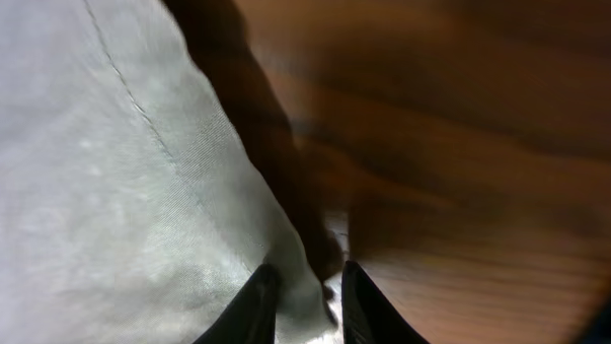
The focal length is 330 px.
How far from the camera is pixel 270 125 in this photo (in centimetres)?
9.4

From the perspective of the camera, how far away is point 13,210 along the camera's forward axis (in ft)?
0.36

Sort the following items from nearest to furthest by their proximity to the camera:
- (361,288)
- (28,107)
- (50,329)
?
(361,288)
(28,107)
(50,329)

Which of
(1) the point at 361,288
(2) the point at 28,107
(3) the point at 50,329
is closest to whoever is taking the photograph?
(1) the point at 361,288

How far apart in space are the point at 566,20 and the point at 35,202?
0.538 feet

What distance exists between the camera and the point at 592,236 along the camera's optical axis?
0.303 feet

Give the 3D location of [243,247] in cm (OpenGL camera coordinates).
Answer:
(-1.9, -2.4, -10.3)

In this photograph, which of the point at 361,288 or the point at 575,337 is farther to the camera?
the point at 575,337

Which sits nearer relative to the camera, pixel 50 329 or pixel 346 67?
pixel 346 67

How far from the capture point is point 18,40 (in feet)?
0.31

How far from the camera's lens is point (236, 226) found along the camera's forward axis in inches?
4.01

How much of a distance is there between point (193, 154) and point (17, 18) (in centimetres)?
6.2

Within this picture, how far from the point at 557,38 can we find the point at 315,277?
3.64 inches

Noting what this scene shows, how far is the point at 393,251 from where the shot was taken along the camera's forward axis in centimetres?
10.0

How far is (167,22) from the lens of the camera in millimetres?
86

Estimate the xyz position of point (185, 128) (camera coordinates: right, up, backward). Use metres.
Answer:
(-0.035, 0.013, -0.095)

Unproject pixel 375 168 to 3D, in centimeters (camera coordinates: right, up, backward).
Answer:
(2.0, 0.1, -9.4)

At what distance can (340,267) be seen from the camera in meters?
0.10

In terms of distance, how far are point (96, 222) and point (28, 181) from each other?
0.084 ft

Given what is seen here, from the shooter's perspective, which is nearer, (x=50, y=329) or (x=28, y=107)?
(x=28, y=107)

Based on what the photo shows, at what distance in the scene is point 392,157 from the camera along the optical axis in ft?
0.30

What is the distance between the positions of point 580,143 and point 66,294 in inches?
6.71

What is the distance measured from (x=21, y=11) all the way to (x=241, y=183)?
78mm
